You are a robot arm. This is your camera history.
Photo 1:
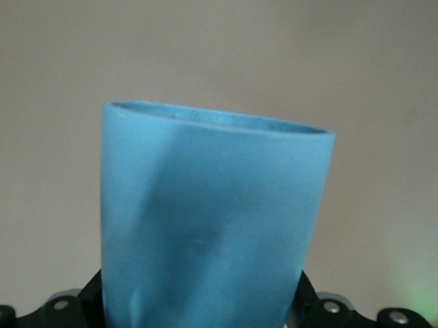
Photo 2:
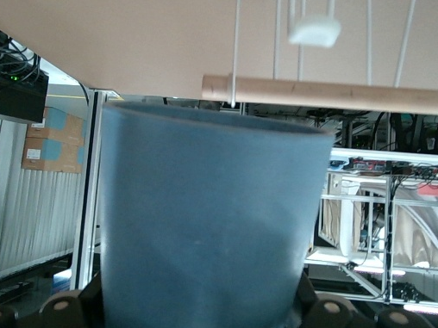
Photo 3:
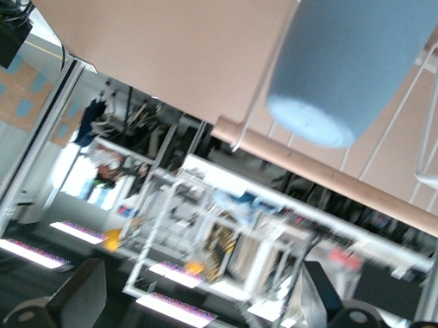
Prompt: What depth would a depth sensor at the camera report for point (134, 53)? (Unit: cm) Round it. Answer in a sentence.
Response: From where the picture was taken, point (134, 53) is about 66 cm away.

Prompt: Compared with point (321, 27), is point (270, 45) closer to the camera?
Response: no

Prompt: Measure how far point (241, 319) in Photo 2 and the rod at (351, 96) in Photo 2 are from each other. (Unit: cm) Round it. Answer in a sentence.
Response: From point (241, 319) in Photo 2 to the rod at (351, 96) in Photo 2 it is 13 cm.

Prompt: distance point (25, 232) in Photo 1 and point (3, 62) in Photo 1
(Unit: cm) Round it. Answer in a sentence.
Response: The distance separating point (25, 232) in Photo 1 and point (3, 62) in Photo 1 is roughly 30 cm.

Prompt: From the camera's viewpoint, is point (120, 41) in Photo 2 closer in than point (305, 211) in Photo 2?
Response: no

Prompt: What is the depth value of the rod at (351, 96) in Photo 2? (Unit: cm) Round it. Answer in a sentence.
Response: The photo places the rod at (351, 96) in Photo 2 at a depth of 18 cm.

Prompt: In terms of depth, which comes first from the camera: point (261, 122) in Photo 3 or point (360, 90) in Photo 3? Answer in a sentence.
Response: From the camera's viewpoint, the closer of point (261, 122) in Photo 3 and point (360, 90) in Photo 3 is point (360, 90) in Photo 3.

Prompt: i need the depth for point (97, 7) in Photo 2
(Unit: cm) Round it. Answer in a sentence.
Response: Point (97, 7) in Photo 2 has a depth from the camera of 45 cm.

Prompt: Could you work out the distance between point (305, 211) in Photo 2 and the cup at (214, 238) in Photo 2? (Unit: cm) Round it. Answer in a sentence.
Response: The cup at (214, 238) in Photo 2 lies at a distance from point (305, 211) in Photo 2 of about 3 cm.

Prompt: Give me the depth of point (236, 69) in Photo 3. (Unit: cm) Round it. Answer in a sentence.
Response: The range from the camera to point (236, 69) in Photo 3 is 54 cm.

